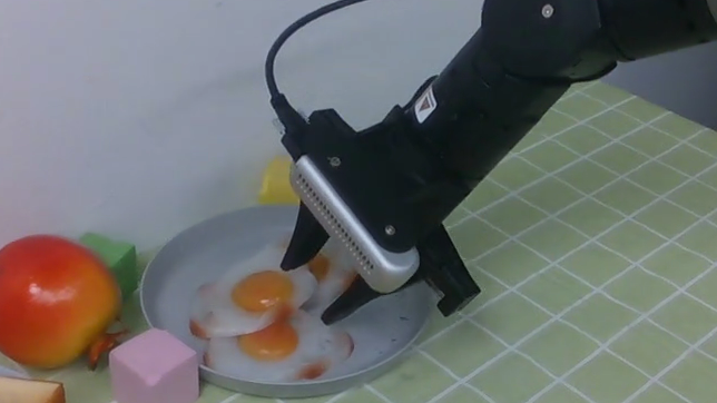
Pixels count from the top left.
Input: What is the real-world size of the fried egg located at 287,352 at its longest?
Output: 8.7cm
